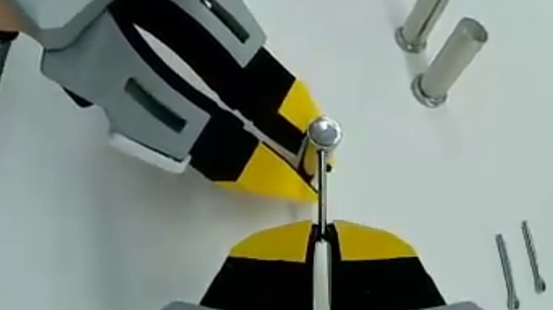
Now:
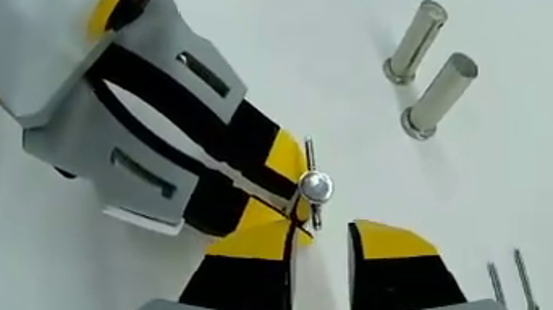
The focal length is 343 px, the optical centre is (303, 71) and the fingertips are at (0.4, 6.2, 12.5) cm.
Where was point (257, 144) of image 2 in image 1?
[272, 91]
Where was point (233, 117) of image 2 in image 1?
[250, 61]
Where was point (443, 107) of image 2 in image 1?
[454, 73]
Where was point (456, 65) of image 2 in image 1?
[466, 29]
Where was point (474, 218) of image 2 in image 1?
[482, 188]
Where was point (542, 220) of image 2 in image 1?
[551, 195]
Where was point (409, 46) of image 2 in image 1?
[420, 14]
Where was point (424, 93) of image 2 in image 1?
[434, 59]
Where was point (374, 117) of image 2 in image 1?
[385, 81]
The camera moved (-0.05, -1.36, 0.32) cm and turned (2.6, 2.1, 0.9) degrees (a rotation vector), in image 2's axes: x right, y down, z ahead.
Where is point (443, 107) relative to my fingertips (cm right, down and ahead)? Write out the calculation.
Match in image 1: (454, 73)
Lens distortion: too large to triangulate
Depth by eye ≈ 19.5 cm
Right of the camera ≈ 8.5 cm
Down from the camera ≈ 2.2 cm
Offset = (right, down, depth) - fingertips = (8.5, 2.2, 19.5) - (0.4, 6.2, 12.5) = (8.1, -4.0, 7.0) cm
Would the fingertips close on that exact spot? no
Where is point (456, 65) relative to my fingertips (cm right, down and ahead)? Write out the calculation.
Match in image 1: (466, 29)
Lens distortion: too large to triangulate
Depth by eye ≈ 17.6 cm
Right of the camera ≈ 8.5 cm
Down from the camera ≈ -0.4 cm
Offset = (right, down, depth) - fingertips = (8.5, -0.4, 17.6) - (0.4, 6.2, 12.5) = (8.1, -6.6, 5.1) cm
Would the fingertips close on that exact spot? no
